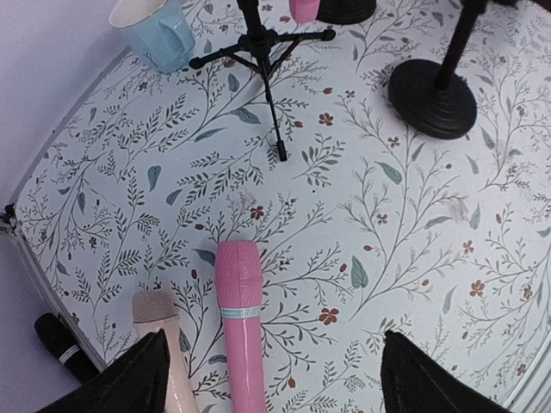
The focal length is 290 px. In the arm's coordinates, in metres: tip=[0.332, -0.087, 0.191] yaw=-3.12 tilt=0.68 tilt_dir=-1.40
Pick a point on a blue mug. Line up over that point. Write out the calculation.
Blue mug: at (156, 29)
Where the gripper would land: (298, 299)
Error right in the image ≈ -0.141 m
Error up in the image ≈ 0.275 m
Image right, in the arm's axes = (cos(yaw), sin(yaw)) = (cos(-3.12), sin(-3.12)) = (-1.000, -0.022)
Image up, in the arm's axes = (-sin(yaw), cos(yaw)) = (0.022, -1.000)
Move = error right × image right + error up × image up = -0.141 × (-1.000, -0.022) + 0.275 × (0.022, -1.000) = (0.147, -0.272) m
Target = tip + move = (0.332, -0.087) + (0.147, -0.272) = (0.479, -0.359) m
Length of the move = √(0.147² + (-0.272)²) = 0.309 m
Lined up to begin with (within 0.02 m)? 0.309 ≥ 0.02, so no
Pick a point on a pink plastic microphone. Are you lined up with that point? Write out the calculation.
Pink plastic microphone: at (238, 260)
Where the gripper would land: (298, 299)
Error right in the image ≈ -0.050 m
Error up in the image ≈ 0.038 m
Image right, in the arm's axes = (cos(yaw), sin(yaw)) = (cos(-3.12), sin(-3.12)) = (-1.000, -0.022)
Image up, in the arm's axes = (-sin(yaw), cos(yaw)) = (0.022, -1.000)
Move = error right × image right + error up × image up = -0.050 × (-1.000, -0.022) + 0.038 × (0.022, -1.000) = (0.051, -0.037) m
Target = tip + move = (0.332, -0.087) + (0.051, -0.037) = (0.383, -0.124) m
Length of the move = √(0.051² + (-0.037)²) = 0.063 m
Lined up (within 0.02 m)? 0.063 ≥ 0.02, so no
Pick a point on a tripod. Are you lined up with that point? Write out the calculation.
Tripod: at (259, 40)
Where the gripper would land: (298, 299)
Error right in the image ≈ -0.028 m
Error up in the image ≈ 0.245 m
Image right, in the arm's axes = (cos(yaw), sin(yaw)) = (cos(-3.12), sin(-3.12)) = (-1.000, -0.022)
Image up, in the arm's axes = (-sin(yaw), cos(yaw)) = (0.022, -1.000)
Move = error right × image right + error up × image up = -0.028 × (-1.000, -0.022) + 0.245 × (0.022, -1.000) = (0.033, -0.244) m
Target = tip + move = (0.332, -0.087) + (0.033, -0.244) = (0.365, -0.331) m
Length of the move = √(0.033² + (-0.244)²) = 0.246 m
Lined up (within 0.02 m)? 0.246 ≥ 0.02, so no
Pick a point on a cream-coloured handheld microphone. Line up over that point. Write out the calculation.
Cream-coloured handheld microphone: at (153, 311)
Where the gripper would land: (298, 299)
Error right in the image ≈ -0.133 m
Error up in the image ≈ -0.014 m
Image right, in the arm's axes = (cos(yaw), sin(yaw)) = (cos(-3.12), sin(-3.12)) = (-1.000, -0.022)
Image up, in the arm's axes = (-sin(yaw), cos(yaw)) = (0.022, -1.000)
Move = error right × image right + error up × image up = -0.133 × (-1.000, -0.022) + (-0.014) × (0.022, -1.000) = (0.133, 0.017) m
Target = tip + move = (0.332, -0.087) + (0.133, 0.017) = (0.465, -0.070) m
Length of the move = √(0.133² + 0.017²) = 0.134 m
Lined up to begin with (within 0.02 m)? 0.134 ≥ 0.02, so no
